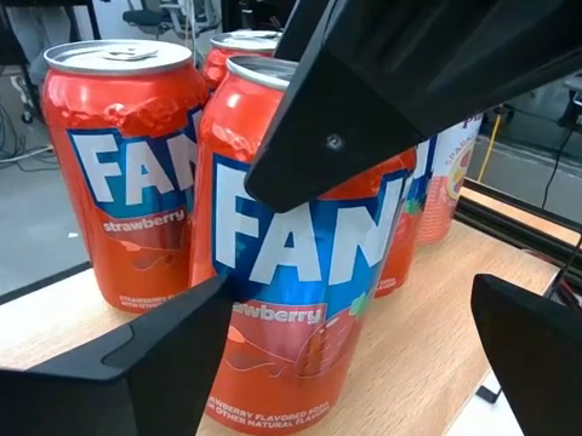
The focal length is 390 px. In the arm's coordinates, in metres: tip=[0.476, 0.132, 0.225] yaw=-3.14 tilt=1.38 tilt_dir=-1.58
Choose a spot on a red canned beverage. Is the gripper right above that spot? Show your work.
Red canned beverage: at (302, 254)
Going straight down, the gripper lands at: (348, 290)
Error right in the picture ≈ -0.014 m
Error up in the picture ≈ -0.001 m
Picture right, in the arm's axes = (cos(yaw), sin(yaw)) = (cos(-3.14), sin(-3.14)) = (-1.000, -0.002)
Picture up, in the arm's axes = (-sin(yaw), cos(yaw)) = (0.002, -1.000)
Move = error right × picture right + error up × picture up = -0.014 × (-1.000, -0.002) + (-0.001) × (0.002, -1.000) = (0.014, 0.001) m
New position = tip + move = (0.476, 0.132) + (0.014, 0.001) = (0.490, 0.133) m
Distance to move = √(0.014² + 0.001²) = 0.014 m
Lined up (within 0.02 m)? 0.014 < 0.02, so yes
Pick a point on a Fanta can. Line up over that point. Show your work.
Fanta can: at (399, 258)
Going straight down, the gripper lands at: (348, 290)
Error right in the picture ≈ 0.038 m
Error up in the picture ≈ 0.081 m
Picture right, in the arm's axes = (cos(yaw), sin(yaw)) = (cos(-3.14), sin(-3.14)) = (-1.000, -0.002)
Picture up, in the arm's axes = (-sin(yaw), cos(yaw)) = (0.002, -1.000)
Move = error right × picture right + error up × picture up = 0.038 × (-1.000, -0.002) + 0.081 × (0.002, -1.000) = (-0.038, -0.081) m
New position = tip + move = (0.476, 0.132) + (-0.038, -0.081) = (0.438, 0.051) m
Distance to move = √((-0.038)² + (-0.081)²) = 0.089 m
Lined up before moving (within 0.02 m)? 0.089 ≥ 0.02, so no
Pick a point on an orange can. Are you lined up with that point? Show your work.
Orange can: at (456, 143)
Going straight down, the gripper lands at: (348, 290)
Error right in the picture ≈ 0.068 m
Error up in the picture ≈ 0.124 m
Picture right, in the arm's axes = (cos(yaw), sin(yaw)) = (cos(-3.14), sin(-3.14)) = (-1.000, -0.002)
Picture up, in the arm's axes = (-sin(yaw), cos(yaw)) = (0.002, -1.000)
Move = error right × picture right + error up × picture up = 0.068 × (-1.000, -0.002) + 0.124 × (0.002, -1.000) = (-0.068, -0.124) m
New position = tip + move = (0.476, 0.132) + (-0.068, -0.124) = (0.408, 0.008) m
Distance to move = √((-0.068)² + (-0.124)²) = 0.141 m
Lined up (within 0.02 m)? 0.141 ≥ 0.02, so no
